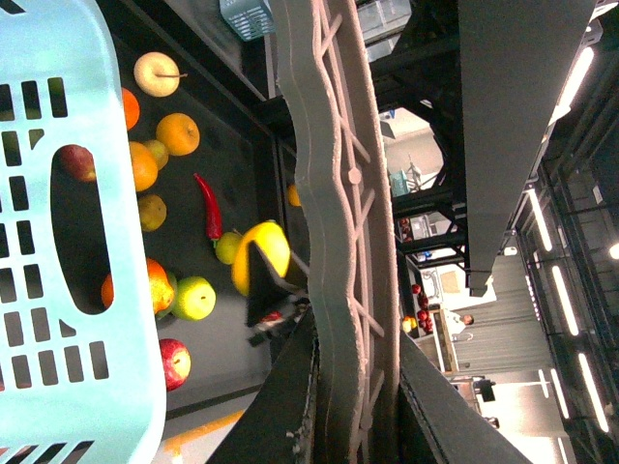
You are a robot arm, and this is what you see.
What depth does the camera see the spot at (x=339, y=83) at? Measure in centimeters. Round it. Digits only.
7
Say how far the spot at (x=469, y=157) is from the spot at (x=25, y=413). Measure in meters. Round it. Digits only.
0.56
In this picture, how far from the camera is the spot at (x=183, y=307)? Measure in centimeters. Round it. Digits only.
65
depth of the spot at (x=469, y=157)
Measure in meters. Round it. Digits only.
0.55
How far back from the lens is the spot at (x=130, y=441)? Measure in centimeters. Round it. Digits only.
22
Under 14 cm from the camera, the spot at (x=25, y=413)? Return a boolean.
False
